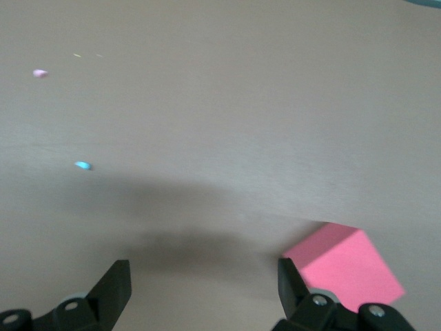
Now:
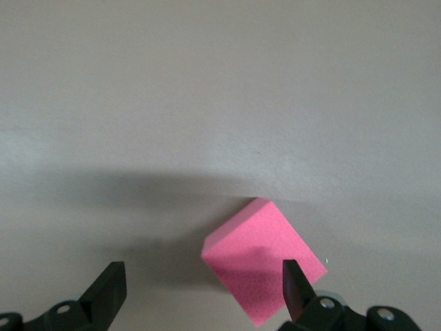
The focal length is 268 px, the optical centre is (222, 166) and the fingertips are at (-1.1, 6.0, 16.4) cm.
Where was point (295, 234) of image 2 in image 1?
[378, 259]
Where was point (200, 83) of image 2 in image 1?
[284, 121]
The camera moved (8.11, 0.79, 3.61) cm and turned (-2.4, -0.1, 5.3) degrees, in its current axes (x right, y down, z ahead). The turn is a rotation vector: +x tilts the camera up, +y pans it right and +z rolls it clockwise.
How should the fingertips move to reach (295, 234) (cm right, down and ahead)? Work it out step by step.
In image 1: (378, 259)
Lens distortion: small
Corrected for the turn = (378, 259) rotated by (2.4, 0.1, -5.3) degrees = (384, 232)
Shift in x = 384 - 295 = 89 px
Pixels from centre = 384 - 222 = 162 px
Depth = (focal length * move right - pixels from centre * move ahead) / shift = (268 * 8.11 - 162 * 3.61) / 89 = (2173.48 - 584.82) / 89 = 1588.66 / 89 = 17.9 cm
Right of the camera = (x - centre x) * depth / focal length = (295 - 222) * 17.9 / 268 = 4.9 cm
Down from the camera = (y - centre y) * depth / focal length = (234 - 166) * 17.9 / 268 = 4.5 cm
Offset = (right, down, depth) - fingertips = (4.9, 4.5, 17.9) - (-1.1, 6.0, 16.4) = (6.0, -1.5, 1.5) cm
If I closed now, would that point be between the fingertips? no
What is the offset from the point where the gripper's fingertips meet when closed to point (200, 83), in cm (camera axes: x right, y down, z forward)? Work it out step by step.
In image 1: (284, 121)
Lens distortion: small
Corrected for the turn = (284, 121) rotated by (2.4, 0.1, -5.3) degrees = (280, 104)
Shift in x = 280 - 200 = 80 px
Pixels from centre = 280 - 222 = 58 px
Depth = (focal length * move right - pixels from centre * move ahead) / shift = (268 * 8.11 - 58 * 3.61) / 80 = (2173.48 - 209.38) / 80 = 1964.1 / 80 = 24.6 cm
Right of the camera = (x - centre x) * depth / focal length = (200 - 222) * 24.6 / 268 = -2.0 cm
Down from the camera = (y - centre y) * depth / focal length = (83 - 166) * 24.6 / 268 = -7.6 cm
Offset = (right, down, depth) - fingertips = (-2.0, -7.6, 24.6) - (-1.1, 6.0, 16.4) = (-0.9, -13.6, 8.2) cm
If I closed now, would that point be between the fingertips? no
